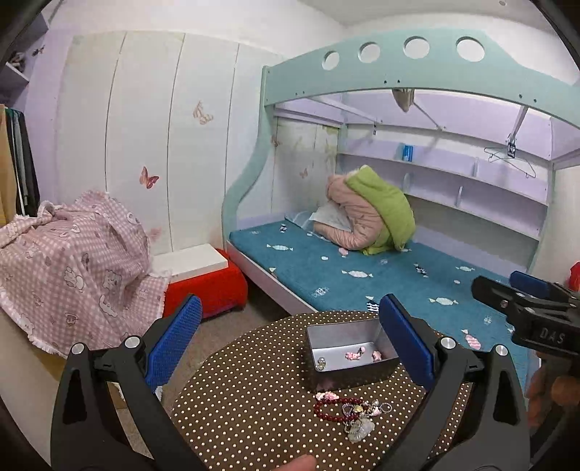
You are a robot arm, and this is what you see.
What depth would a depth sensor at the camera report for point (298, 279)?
108.2 cm
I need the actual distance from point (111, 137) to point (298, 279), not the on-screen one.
130.4 cm
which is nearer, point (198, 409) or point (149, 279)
point (198, 409)
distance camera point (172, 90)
97.4 cm
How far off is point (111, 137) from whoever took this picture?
84.1 cm
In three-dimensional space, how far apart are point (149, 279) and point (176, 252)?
35.1 cm
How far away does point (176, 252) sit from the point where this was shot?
130.6 cm
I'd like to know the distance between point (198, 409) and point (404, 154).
183.5 cm
